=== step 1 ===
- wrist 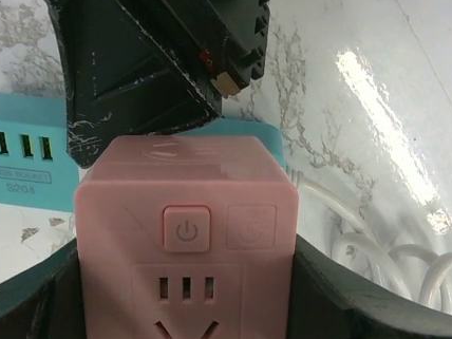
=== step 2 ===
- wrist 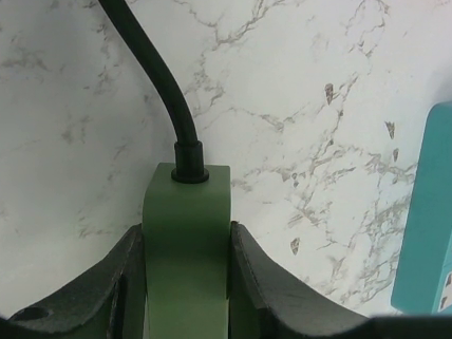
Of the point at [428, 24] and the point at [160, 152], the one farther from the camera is the point at [428, 24].
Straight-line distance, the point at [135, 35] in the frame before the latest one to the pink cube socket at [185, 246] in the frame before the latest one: 7.1 centimetres.
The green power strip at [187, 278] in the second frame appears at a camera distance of 13.8 centimetres.
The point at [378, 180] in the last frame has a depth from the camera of 26.5 centimetres.
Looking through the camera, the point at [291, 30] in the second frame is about 19.0 centimetres away.
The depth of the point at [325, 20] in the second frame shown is 20.0 centimetres.
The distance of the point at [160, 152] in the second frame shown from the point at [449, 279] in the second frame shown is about 23.7 centimetres.
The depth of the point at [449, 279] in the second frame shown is 29.6 centimetres.
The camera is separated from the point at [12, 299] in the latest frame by 14.9 centimetres.
